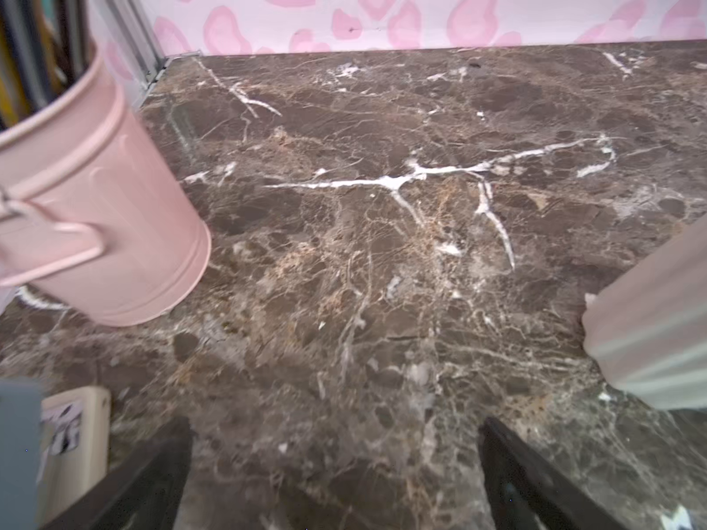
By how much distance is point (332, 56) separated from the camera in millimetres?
332

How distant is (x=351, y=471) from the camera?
13.7 cm

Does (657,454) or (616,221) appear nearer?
(657,454)

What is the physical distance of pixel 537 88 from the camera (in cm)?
29.0

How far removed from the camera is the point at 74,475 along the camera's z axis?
0.123 m

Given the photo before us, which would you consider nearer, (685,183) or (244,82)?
(685,183)

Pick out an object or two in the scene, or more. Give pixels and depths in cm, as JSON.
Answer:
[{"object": "white ribbed vase", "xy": [677, 311], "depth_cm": 11.7}]

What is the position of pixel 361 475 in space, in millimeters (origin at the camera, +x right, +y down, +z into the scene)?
(3, 90, 136)

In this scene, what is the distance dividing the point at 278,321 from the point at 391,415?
0.256 ft

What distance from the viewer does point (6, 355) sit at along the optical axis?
0.161 meters

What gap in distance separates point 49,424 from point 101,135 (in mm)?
127

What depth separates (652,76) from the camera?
0.295m

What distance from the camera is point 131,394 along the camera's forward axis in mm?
152

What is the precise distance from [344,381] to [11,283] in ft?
0.495

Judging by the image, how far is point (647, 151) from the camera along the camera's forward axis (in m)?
0.243

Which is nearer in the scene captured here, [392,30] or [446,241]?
[446,241]

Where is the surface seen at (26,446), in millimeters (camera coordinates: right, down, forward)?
(-126, 65, 105)
